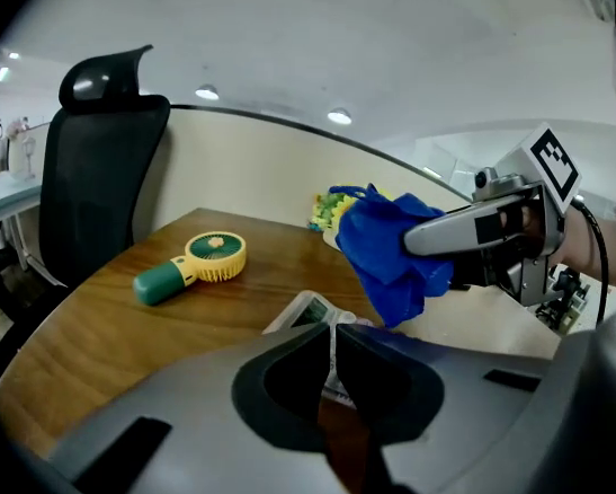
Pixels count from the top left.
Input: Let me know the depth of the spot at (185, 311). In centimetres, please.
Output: Looks like 16 centimetres.
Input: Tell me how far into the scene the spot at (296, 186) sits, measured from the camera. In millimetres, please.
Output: Somewhere near 455 millimetres.
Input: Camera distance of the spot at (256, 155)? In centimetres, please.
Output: About 41 centimetres from the camera.
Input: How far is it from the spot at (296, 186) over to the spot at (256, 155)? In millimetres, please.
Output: ~138 millimetres
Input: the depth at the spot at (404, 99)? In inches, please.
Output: 93 inches or so.
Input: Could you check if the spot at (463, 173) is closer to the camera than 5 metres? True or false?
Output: True.
